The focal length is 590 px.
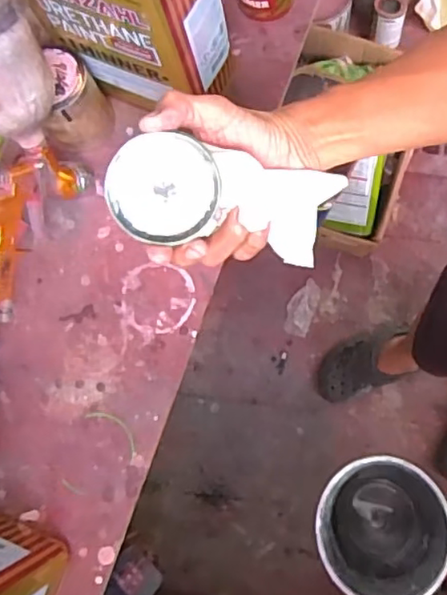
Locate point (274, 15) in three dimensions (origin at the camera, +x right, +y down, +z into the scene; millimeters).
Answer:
(60, -335, 667)

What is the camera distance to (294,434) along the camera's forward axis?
1.307 metres

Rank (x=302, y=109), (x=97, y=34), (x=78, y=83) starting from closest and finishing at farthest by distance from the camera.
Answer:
(x=302, y=109), (x=97, y=34), (x=78, y=83)

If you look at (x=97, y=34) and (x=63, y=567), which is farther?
(x=63, y=567)

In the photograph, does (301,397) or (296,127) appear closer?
(296,127)

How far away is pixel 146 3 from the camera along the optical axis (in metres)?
0.448

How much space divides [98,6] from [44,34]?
130 millimetres

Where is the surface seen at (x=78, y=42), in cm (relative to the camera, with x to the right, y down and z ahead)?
(-13.9, -24.8, 56.8)

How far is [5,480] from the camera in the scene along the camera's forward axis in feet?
2.094

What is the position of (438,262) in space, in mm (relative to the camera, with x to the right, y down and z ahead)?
(486, -80, 1287)

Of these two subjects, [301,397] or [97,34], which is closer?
[97,34]

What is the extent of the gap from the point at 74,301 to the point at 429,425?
0.865 meters

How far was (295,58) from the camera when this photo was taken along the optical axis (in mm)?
678

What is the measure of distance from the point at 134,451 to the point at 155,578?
2.665ft

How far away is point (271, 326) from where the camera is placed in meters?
1.338

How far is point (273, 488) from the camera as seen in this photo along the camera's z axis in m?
1.310

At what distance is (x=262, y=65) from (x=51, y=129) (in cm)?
24.8

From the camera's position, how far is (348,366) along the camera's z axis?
1.281 m

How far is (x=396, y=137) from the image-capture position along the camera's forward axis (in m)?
0.427

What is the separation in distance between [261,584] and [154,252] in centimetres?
111.3

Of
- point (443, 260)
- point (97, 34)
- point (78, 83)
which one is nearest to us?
point (97, 34)

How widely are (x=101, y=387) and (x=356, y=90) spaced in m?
0.393

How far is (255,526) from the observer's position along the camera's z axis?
4.283ft
